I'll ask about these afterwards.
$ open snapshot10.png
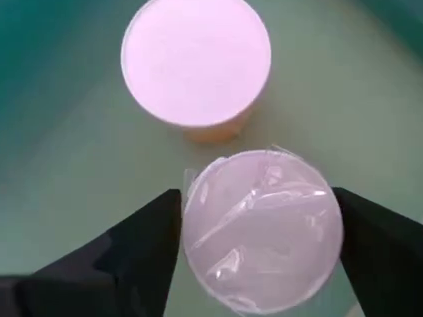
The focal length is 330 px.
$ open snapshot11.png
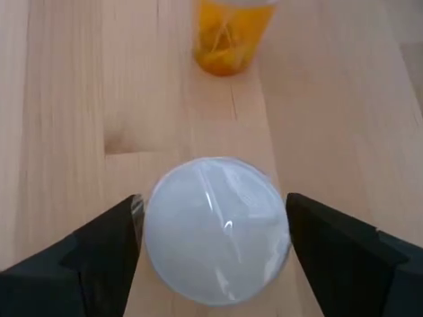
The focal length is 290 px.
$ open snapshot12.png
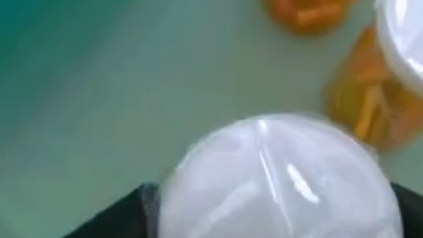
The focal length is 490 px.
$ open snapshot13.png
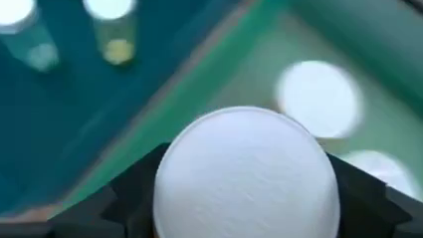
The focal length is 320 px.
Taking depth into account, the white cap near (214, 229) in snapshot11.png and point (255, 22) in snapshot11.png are 98 mm apart.
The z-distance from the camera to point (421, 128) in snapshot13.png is 262 mm.
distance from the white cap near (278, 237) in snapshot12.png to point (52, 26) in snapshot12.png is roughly 140 mm
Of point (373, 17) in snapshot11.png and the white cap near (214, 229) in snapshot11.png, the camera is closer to the white cap near (214, 229) in snapshot11.png.
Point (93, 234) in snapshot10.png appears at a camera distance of 159 mm.
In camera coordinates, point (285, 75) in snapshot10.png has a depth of 160 mm.
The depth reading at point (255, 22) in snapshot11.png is 136 mm.
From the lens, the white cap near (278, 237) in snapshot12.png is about 91 mm away.
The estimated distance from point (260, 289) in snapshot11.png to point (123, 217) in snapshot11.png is 45 mm.
